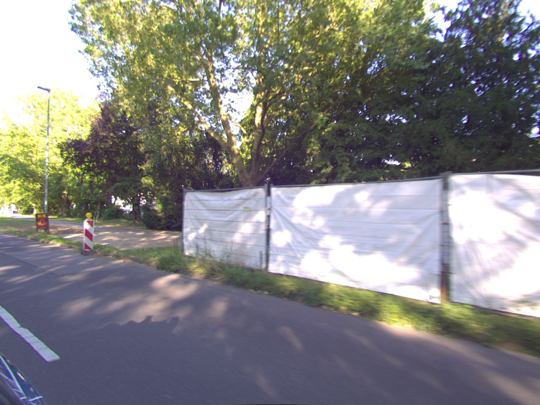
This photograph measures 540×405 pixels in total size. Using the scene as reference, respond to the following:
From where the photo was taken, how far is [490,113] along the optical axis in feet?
40.5

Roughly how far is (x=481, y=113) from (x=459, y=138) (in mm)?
3096

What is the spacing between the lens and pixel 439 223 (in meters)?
4.78

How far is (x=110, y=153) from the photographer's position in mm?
31152

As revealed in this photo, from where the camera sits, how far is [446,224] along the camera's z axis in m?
4.78

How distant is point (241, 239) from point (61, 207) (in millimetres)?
73591

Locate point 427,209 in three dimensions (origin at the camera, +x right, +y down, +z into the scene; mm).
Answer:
(2325, 100, 4924)

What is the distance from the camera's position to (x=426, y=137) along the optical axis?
12.9 m

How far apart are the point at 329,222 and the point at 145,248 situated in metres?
6.62

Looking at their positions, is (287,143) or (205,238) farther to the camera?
(287,143)

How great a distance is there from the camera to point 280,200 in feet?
22.8

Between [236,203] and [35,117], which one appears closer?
[236,203]

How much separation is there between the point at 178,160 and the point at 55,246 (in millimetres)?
14545

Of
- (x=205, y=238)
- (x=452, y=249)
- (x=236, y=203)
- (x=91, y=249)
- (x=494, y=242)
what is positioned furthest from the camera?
(x=91, y=249)

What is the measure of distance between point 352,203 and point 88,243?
393 inches

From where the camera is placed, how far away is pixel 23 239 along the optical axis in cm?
1493

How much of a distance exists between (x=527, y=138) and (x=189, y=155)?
71.6ft

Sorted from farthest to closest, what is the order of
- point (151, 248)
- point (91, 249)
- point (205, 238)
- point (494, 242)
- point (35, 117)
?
point (35, 117) > point (91, 249) > point (151, 248) > point (205, 238) > point (494, 242)

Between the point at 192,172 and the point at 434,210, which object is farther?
the point at 192,172

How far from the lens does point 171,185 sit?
2456 cm

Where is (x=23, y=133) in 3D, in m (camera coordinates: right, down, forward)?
(-36.36, -9.90, 50.29)

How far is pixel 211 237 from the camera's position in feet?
28.4

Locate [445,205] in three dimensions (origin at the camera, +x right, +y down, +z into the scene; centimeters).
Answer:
(251, 4, 476)
